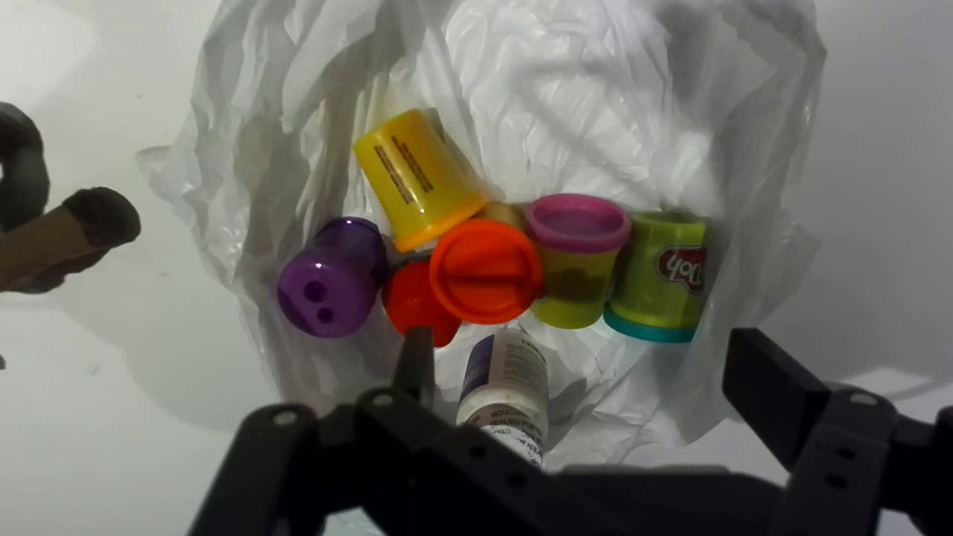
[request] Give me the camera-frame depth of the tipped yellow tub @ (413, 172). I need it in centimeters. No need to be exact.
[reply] Around 25 centimeters.
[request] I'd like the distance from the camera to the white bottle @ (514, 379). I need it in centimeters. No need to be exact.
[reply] Around 27 centimeters.
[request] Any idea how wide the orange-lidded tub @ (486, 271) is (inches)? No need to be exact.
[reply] Around 2 inches.
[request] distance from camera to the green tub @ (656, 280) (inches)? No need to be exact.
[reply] Around 10 inches.
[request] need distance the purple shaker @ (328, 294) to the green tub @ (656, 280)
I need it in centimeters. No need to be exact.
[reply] Around 15 centimeters.
